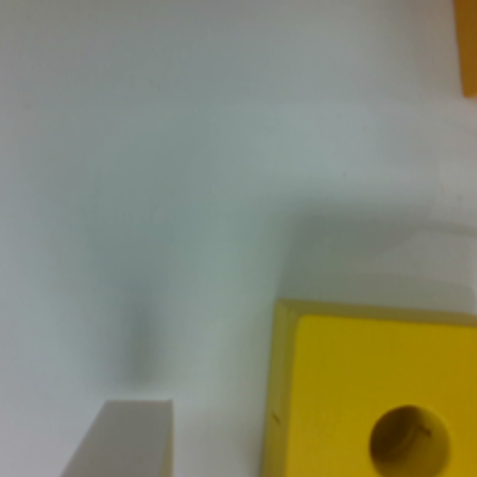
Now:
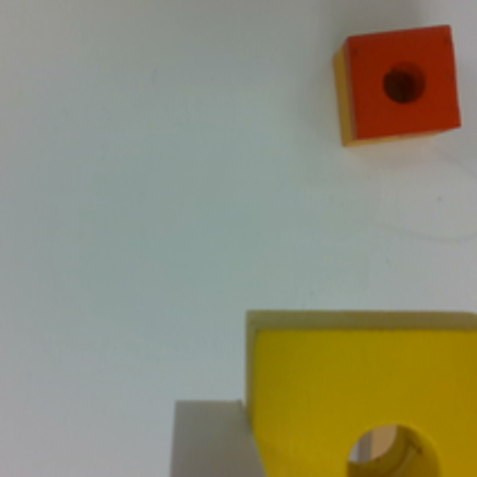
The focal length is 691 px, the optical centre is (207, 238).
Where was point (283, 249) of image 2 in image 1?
[355, 282]
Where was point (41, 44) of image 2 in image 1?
out of view
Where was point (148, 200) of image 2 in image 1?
[109, 188]
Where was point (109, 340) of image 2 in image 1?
[34, 447]
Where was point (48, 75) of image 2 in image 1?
out of view
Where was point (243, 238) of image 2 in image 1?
[282, 261]
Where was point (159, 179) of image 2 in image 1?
[130, 151]
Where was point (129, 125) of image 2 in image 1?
[76, 49]
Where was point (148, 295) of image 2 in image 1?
[107, 363]
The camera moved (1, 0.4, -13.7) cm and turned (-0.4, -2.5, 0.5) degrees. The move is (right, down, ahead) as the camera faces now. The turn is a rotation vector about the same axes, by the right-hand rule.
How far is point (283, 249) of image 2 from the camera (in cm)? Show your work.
Match in image 1: (355, 282)
Lens distortion: small
Corrected for the turn = (355, 282) rotated by (0.4, 2.5, -0.5) degrees = (387, 276)
Disparity in x = 387 - 283 = 104 px
Pixels from centre = 387 - 207 = 180 px
Depth = (focal length * move right - pixels from centre * move ahead) / disparity = (691 * 1 - 180 * (-13.7)) / 104 = (691 - (-2466)) / 104 = 3157 / 104 = 30.4 cm
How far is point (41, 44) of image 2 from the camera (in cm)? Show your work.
Match in image 1: out of view, so can't triangulate
Estimated depth: about 29.8 cm
